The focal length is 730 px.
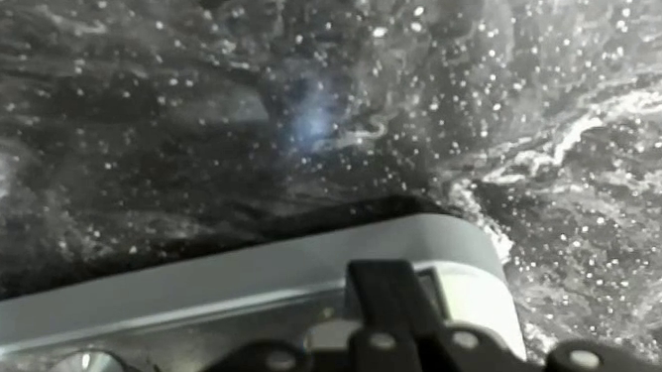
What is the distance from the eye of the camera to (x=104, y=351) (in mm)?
177

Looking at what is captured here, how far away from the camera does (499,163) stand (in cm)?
19.5

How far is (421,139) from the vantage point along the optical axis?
0.186 meters

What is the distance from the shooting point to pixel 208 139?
0.176 m

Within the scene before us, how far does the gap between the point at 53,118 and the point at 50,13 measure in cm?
2.7

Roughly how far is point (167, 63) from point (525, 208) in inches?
4.19

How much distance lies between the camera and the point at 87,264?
198mm

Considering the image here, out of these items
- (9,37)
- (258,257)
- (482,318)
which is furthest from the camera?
(258,257)

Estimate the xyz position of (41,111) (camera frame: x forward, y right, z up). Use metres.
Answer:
(0.165, -0.068, 0.018)

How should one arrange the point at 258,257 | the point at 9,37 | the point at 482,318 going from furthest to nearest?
the point at 258,257 > the point at 482,318 > the point at 9,37

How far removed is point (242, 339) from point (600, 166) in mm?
104

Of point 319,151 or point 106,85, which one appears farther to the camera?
point 319,151

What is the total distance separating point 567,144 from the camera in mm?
194

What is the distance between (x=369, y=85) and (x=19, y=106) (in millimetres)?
81

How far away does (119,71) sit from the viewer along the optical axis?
0.527 ft

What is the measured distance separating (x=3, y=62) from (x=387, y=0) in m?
0.085

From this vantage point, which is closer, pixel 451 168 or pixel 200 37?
pixel 200 37

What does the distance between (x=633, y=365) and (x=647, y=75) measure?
3.35 inches

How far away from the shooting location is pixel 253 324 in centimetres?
18.3

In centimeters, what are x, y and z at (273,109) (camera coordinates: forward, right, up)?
(17.4, -1.4, 1.8)

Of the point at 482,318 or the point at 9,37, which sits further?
the point at 482,318

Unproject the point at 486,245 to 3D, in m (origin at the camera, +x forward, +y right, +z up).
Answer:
(0.198, 0.040, -0.016)

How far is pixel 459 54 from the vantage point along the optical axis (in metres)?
0.172
